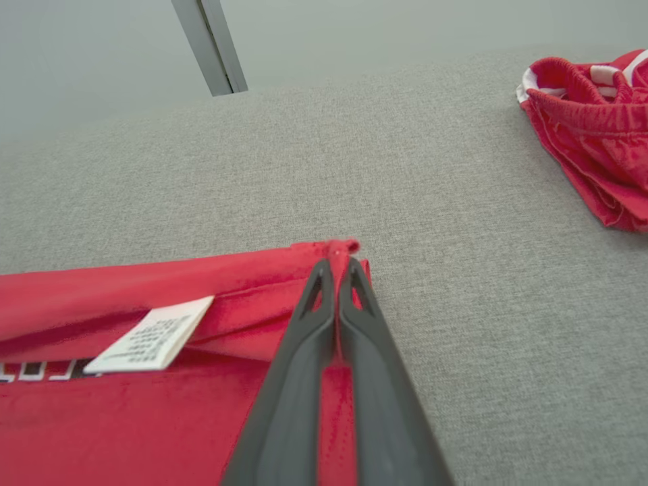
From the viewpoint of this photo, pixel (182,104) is 370 mm away.
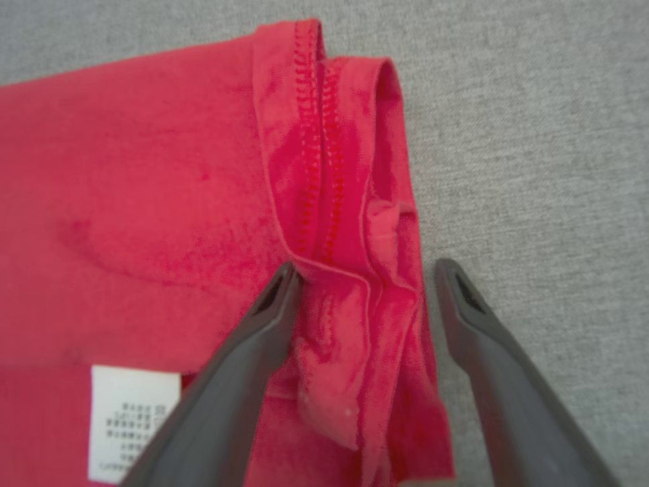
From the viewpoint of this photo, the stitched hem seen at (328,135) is 92 mm away.
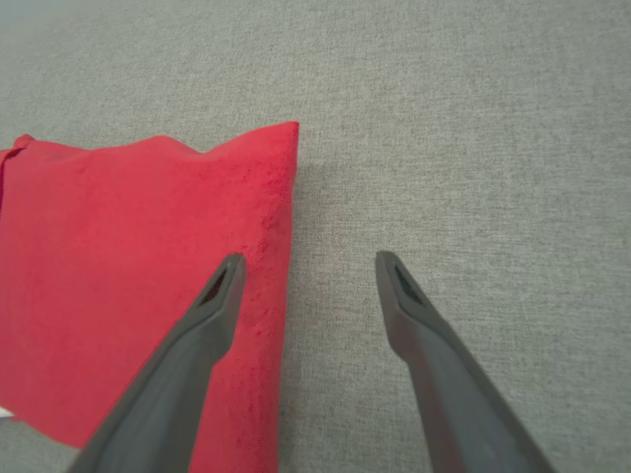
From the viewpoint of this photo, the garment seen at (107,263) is 139 mm away.
